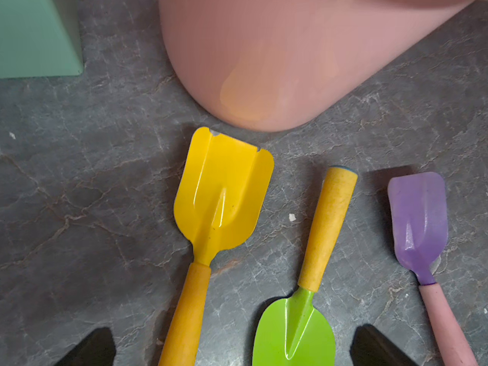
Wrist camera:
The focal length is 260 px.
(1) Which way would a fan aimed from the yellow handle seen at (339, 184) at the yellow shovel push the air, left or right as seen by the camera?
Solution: Left.
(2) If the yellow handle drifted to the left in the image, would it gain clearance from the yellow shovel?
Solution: No.
